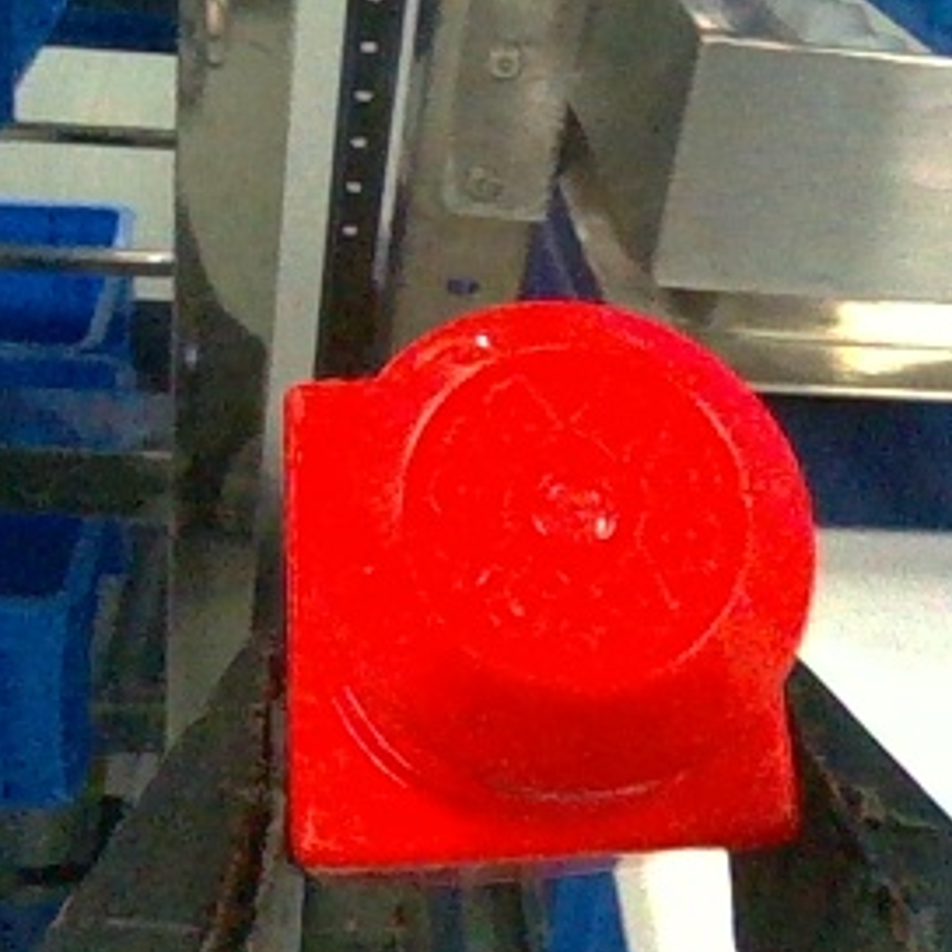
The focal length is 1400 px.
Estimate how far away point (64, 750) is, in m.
0.813
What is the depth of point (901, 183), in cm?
36.4
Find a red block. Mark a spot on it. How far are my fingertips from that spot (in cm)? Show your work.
Where the fingertips would meet: pixel (510, 679), depth ≈ 10.1 cm
Red block: pixel (547, 596), depth ≈ 7.4 cm
Forward = object depth - fingertip depth = 7.4 - 10.1 = -2.7 cm
Right of the fingertips ≈ -0.1 cm
Down from the fingertips ≈ -1.1 cm
Total distance = sqrt(forward^2 + right^2 + down^2) = sqrt((-2.7)^2 + (-0.1)^2 + (-1.1)^2) = 2.9 cm
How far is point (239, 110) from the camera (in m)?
0.454
